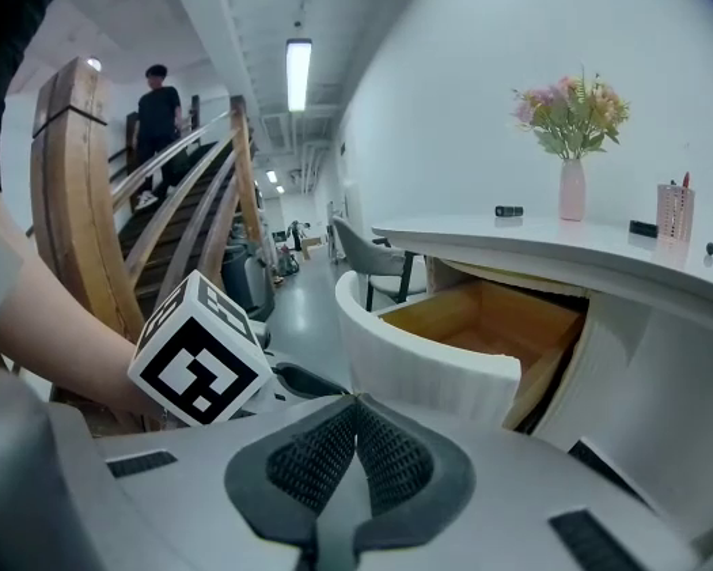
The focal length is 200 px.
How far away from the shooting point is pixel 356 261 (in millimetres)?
977

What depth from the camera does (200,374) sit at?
10.1cm

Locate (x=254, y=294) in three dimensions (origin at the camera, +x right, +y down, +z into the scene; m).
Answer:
(-0.910, 0.076, 1.738)

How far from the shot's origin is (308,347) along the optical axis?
1.400 m

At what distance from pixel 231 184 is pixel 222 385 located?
8.010ft

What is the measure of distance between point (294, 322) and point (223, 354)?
5.837ft

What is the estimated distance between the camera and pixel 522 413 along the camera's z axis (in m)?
0.173

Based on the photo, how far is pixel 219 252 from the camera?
1410 mm

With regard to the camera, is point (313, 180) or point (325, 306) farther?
point (313, 180)

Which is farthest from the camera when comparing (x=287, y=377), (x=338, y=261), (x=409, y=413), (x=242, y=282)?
(x=338, y=261)

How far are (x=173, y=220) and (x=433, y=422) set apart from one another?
2.419m

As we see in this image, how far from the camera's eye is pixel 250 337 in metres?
0.136

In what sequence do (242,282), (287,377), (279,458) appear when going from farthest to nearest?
(242,282)
(287,377)
(279,458)

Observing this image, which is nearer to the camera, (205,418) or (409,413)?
(409,413)

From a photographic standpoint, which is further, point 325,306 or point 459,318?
point 325,306

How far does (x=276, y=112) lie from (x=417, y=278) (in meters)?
3.203

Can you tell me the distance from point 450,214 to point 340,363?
3.462 ft

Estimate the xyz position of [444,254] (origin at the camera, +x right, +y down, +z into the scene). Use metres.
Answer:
(0.081, -0.028, 0.181)

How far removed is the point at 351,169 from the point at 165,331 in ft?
9.817

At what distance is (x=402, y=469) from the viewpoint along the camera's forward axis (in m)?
0.067

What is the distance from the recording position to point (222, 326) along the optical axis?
107 mm

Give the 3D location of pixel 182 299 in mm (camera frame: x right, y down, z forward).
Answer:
(-102, 8, 101)

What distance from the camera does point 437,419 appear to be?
76 millimetres
